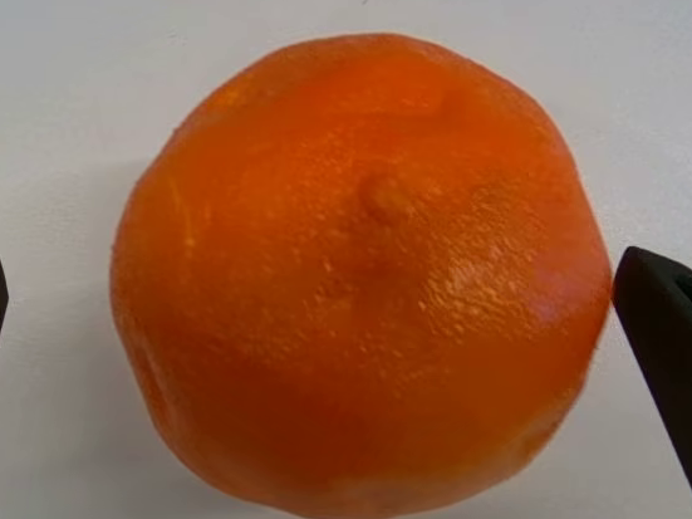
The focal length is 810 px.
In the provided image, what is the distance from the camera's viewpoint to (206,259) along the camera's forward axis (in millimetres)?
84

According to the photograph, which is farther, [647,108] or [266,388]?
[647,108]

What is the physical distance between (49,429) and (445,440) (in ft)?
0.342

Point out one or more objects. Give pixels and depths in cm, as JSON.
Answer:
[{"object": "orange", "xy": [359, 274], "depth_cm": 8.4}]

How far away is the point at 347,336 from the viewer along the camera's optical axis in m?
0.084

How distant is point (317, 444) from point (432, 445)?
0.042 ft

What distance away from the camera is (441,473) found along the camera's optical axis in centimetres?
9.2

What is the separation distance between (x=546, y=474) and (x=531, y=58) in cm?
9.0

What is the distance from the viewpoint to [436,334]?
3.37 inches

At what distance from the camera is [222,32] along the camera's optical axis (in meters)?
0.177

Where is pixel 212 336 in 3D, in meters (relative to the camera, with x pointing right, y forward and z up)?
(-0.014, 0.084, -0.008)

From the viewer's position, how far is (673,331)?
11.1 centimetres

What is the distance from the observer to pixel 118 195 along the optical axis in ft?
0.557

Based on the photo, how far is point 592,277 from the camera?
10.2cm

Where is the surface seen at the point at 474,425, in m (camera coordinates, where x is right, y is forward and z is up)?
(0.014, 0.090, -0.018)

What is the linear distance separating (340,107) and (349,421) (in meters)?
0.035

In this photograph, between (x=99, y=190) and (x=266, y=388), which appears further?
(x=99, y=190)

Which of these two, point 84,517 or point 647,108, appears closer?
point 84,517
